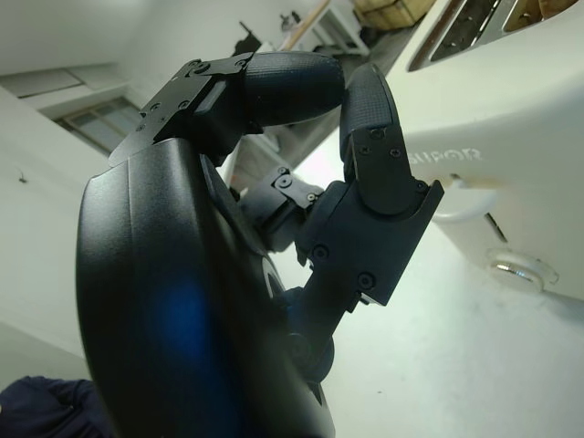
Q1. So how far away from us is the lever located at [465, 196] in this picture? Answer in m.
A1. 0.133 m

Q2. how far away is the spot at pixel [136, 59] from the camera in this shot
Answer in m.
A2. 3.838 m

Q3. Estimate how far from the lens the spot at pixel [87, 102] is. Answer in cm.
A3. 335.2 cm

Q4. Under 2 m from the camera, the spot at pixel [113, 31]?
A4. No

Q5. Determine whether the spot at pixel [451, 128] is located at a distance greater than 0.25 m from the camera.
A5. No

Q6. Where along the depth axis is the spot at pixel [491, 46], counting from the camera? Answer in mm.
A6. 123 mm

